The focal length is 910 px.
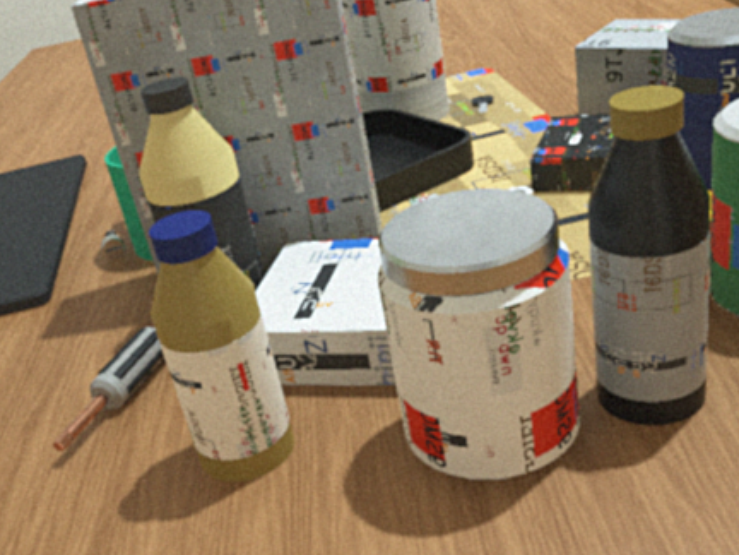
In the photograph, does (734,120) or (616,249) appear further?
(734,120)

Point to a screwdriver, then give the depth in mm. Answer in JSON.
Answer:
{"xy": [117, 381], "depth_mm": 535}

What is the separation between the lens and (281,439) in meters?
0.470

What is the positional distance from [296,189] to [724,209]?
269mm

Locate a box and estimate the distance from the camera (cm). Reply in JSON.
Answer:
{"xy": [245, 84], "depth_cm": 58.7}

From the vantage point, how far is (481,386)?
0.404 m

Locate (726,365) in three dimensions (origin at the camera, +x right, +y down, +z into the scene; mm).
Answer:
(186, 46, 486)

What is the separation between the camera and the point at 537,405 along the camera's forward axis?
415 millimetres

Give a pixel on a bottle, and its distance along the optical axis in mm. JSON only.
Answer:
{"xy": [218, 352], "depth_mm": 429}

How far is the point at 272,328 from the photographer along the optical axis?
521 millimetres

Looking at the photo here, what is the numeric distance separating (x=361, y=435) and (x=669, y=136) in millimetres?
213

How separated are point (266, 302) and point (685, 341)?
0.241 m

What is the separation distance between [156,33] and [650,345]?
351 millimetres

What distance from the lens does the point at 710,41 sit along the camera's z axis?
609 mm

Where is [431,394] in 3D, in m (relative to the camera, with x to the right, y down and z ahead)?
(0.029, 0.054, 0.416)

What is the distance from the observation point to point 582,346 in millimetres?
522

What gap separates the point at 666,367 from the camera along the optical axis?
43.6 centimetres

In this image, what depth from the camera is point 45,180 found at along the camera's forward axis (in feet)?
2.996
